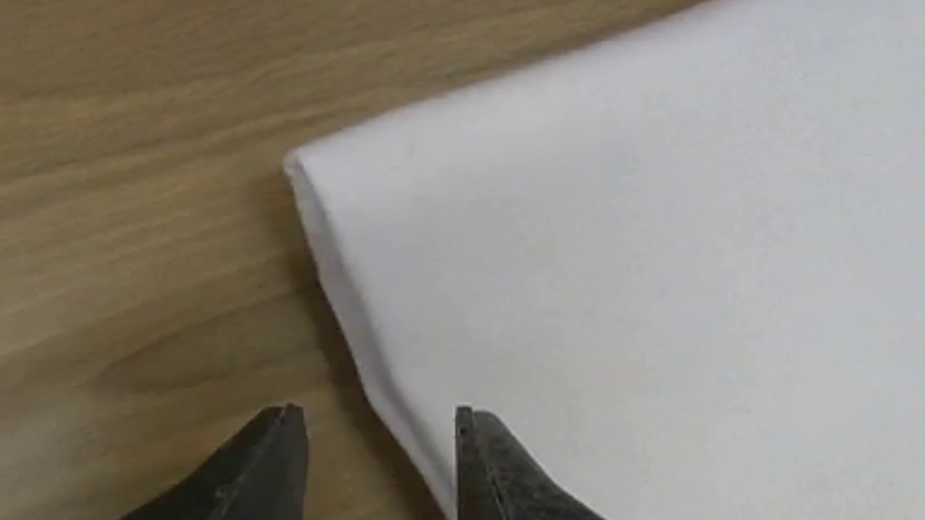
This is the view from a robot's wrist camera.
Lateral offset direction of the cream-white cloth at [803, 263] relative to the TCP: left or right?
I'm going with right.
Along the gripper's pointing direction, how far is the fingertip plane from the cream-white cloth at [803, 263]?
5.8 centimeters from the fingertips.
